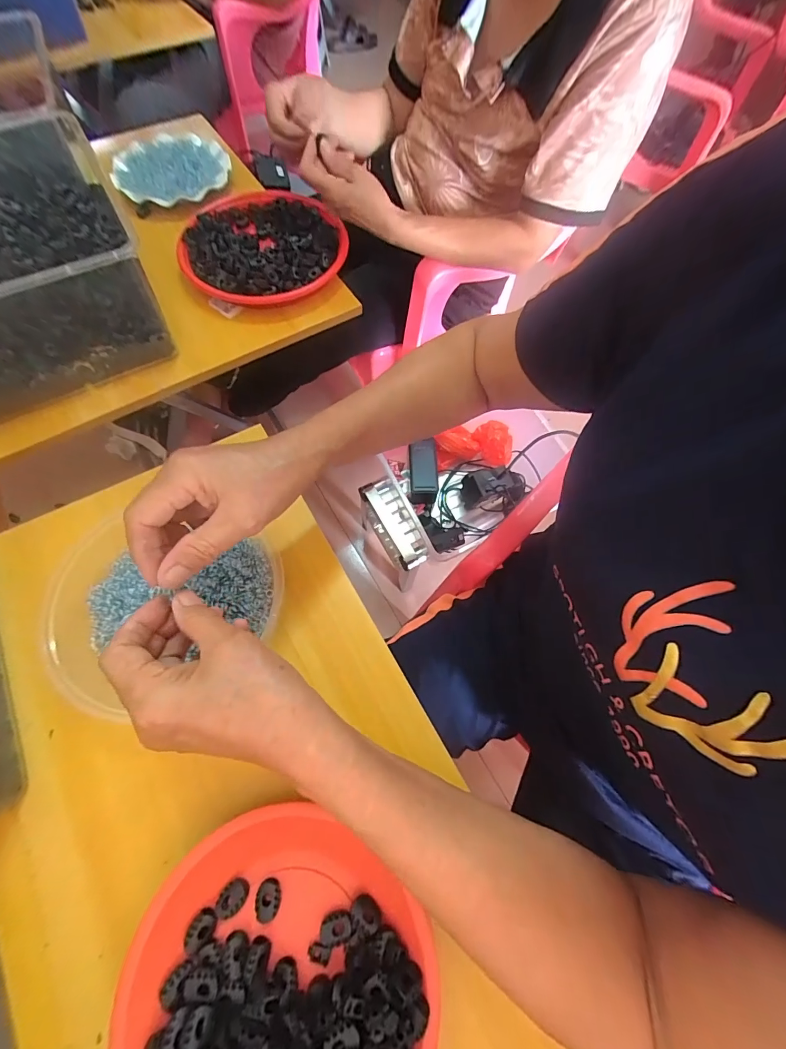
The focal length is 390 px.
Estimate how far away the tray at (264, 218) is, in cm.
58.2
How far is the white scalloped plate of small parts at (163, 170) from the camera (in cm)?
65.6
